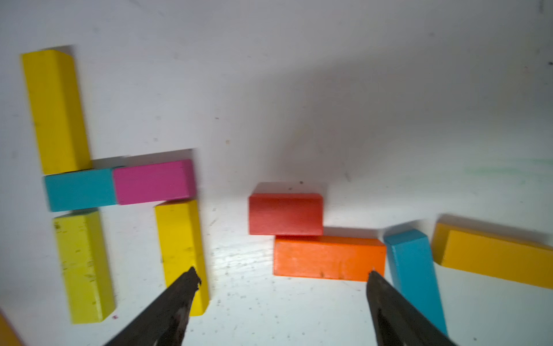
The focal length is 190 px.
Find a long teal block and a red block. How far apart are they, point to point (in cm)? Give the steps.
Long teal block: pixel (409, 260), depth ≈ 15.5 cm
Red block: pixel (286, 214), depth ≈ 15.5 cm
Difference in the image plane ≈ 10.5 cm
Depth difference = 15.5 - 15.5 = 0.0 cm
Straight-line distance = √(difference in the image plane² + depth difference²) = √(10.5² + 0.0²) = 10.5 cm
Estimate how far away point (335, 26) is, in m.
0.155
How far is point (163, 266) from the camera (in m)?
0.162
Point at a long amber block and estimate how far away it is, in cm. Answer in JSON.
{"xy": [493, 257], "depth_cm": 15.1}
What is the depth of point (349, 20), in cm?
15.4
